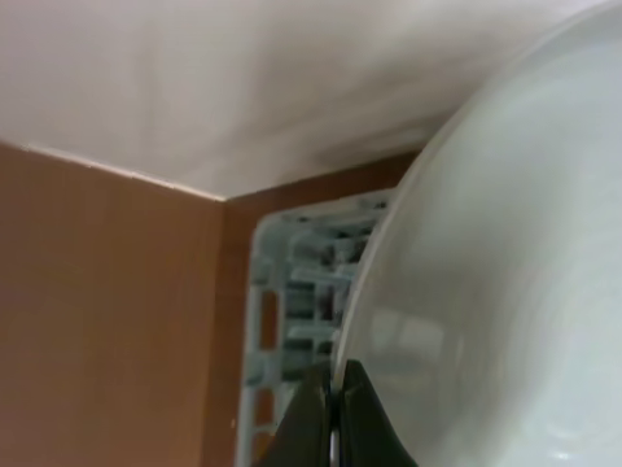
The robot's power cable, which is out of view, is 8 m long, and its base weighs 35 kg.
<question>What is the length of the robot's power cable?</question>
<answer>The robot's power cable is 8 m long.</answer>
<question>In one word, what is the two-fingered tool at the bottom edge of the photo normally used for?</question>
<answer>Gripping</answer>
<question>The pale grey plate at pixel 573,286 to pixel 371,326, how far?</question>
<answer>7.6 centimeters.</answer>
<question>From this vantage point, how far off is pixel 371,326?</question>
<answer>10.1 centimeters.</answer>
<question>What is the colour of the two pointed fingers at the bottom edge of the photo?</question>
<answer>The two pointed fingers are black.</answer>
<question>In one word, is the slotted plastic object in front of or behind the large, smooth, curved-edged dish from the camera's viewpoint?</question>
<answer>Behind</answer>
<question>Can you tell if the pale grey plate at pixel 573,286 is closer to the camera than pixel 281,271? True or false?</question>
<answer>True.</answer>
